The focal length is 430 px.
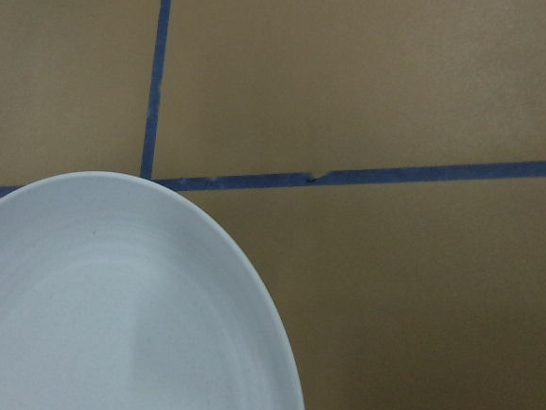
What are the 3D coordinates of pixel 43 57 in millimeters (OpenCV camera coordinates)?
(-210, -135, 394)

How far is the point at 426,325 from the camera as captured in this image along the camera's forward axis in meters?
0.252

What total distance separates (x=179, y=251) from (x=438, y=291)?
0.152 meters

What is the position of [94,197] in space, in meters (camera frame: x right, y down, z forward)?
(-0.081, -0.004, 0.197)

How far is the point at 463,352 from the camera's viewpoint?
0.243 metres

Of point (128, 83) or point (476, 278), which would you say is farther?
point (128, 83)

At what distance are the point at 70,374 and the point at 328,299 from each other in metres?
0.148

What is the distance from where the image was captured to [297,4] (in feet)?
1.105

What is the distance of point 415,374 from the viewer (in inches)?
9.68

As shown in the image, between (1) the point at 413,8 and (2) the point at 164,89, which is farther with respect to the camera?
(2) the point at 164,89

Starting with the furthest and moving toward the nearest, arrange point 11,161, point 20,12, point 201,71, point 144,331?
point 20,12
point 11,161
point 201,71
point 144,331

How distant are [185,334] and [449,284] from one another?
0.503 ft

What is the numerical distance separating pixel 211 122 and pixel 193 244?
0.148 m

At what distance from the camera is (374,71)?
0.304 meters

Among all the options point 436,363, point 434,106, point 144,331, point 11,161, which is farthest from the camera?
point 11,161

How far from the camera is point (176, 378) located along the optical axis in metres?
0.194

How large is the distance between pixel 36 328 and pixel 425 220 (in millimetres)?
221

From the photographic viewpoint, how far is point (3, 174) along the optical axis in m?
0.366

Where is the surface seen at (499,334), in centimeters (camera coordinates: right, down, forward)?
(12.5, 7.1, 24.1)

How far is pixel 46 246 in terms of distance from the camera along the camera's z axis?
208mm

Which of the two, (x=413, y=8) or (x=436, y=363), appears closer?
(x=436, y=363)

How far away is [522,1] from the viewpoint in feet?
0.957

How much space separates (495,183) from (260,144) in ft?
0.504
